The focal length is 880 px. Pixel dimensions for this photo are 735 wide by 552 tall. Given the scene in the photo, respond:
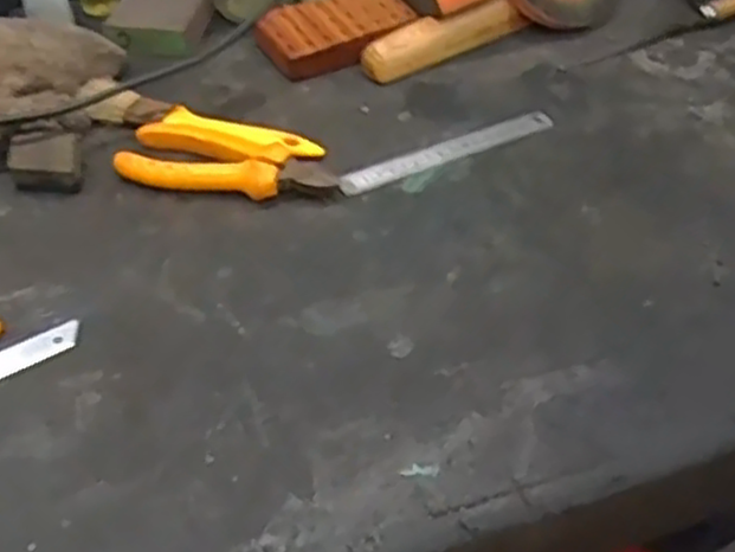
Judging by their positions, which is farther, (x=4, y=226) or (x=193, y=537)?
(x=4, y=226)

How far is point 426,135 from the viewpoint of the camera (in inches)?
24.70

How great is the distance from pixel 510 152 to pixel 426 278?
0.131 m

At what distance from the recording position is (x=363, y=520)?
42.9 cm

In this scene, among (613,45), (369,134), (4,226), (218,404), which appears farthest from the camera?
(613,45)

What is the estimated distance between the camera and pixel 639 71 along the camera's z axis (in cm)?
68.8

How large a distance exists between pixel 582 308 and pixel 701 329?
6.7 cm

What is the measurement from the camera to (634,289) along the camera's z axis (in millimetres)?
520

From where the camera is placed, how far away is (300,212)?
57.8cm

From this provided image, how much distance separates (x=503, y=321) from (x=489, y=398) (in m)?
0.056

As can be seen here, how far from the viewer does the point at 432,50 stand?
688 millimetres

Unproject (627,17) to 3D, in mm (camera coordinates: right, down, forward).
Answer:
(224, -222, 733)

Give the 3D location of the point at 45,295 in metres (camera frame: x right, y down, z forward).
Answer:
(-0.193, 0.011, 0.540)

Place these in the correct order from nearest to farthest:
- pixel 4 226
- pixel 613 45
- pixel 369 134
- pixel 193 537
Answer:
pixel 193 537 → pixel 4 226 → pixel 369 134 → pixel 613 45

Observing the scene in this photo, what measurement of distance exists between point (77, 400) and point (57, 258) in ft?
0.384

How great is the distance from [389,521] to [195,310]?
175 millimetres

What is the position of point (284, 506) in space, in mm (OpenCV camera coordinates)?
(-40, 111, 436)

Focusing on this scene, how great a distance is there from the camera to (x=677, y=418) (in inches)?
18.06

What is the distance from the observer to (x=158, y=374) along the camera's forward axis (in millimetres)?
494

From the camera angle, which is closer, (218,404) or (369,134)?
(218,404)

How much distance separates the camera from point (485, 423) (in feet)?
1.519

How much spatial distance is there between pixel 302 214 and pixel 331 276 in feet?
0.198

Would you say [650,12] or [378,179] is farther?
[650,12]
